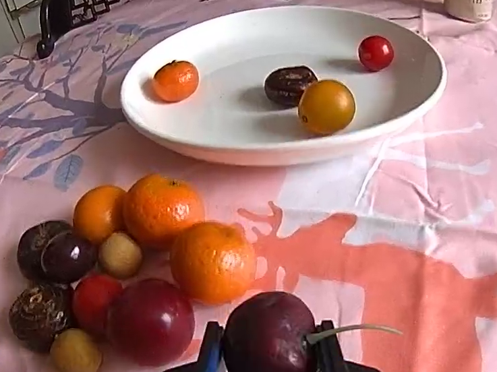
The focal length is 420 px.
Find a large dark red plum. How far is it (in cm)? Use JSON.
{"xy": [269, 356], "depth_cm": 10.3}
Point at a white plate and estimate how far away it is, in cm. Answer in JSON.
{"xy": [228, 122], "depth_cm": 29.7}
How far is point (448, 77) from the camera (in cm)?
32.4
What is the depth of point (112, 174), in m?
0.284
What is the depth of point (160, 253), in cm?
22.7
